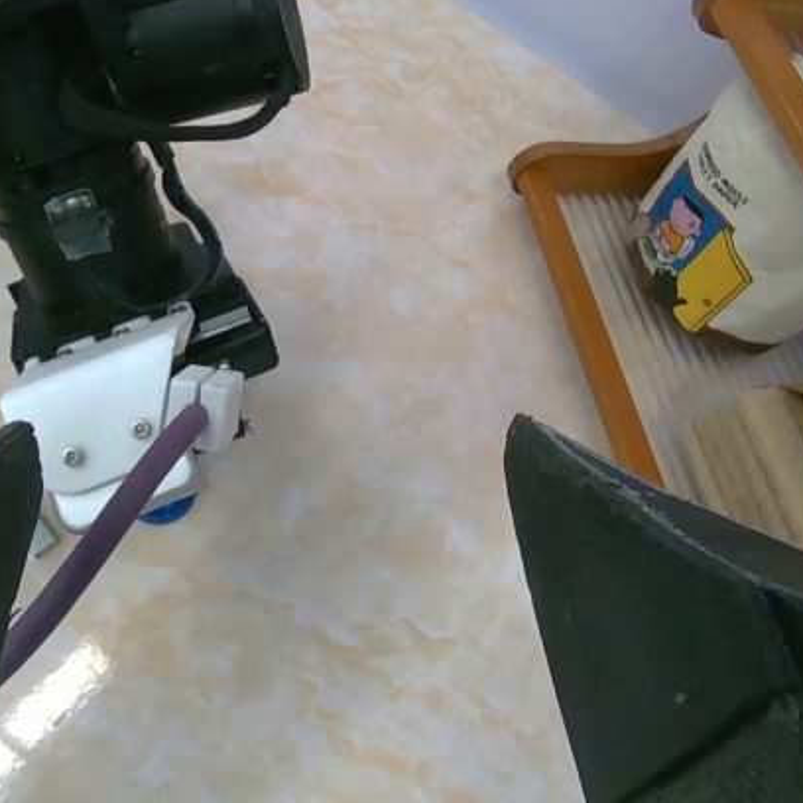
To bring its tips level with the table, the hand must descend 9.8 inches.
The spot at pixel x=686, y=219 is 3.2 inches above the table.
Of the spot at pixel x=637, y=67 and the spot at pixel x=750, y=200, the spot at pixel x=637, y=67 is lower.
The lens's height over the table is 15.2 inches.
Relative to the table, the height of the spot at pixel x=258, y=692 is 0.0 inches.
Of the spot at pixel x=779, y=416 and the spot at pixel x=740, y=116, the spot at pixel x=740, y=116 is higher.
